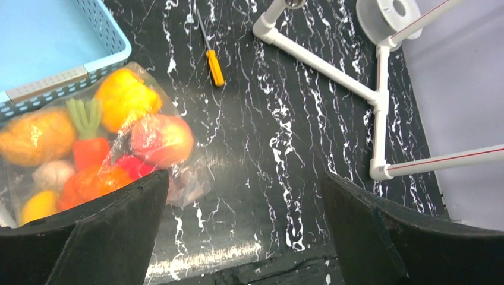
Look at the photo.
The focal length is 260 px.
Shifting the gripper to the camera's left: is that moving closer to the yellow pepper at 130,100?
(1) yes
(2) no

(1)

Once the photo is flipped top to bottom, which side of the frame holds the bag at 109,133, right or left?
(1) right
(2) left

(2)

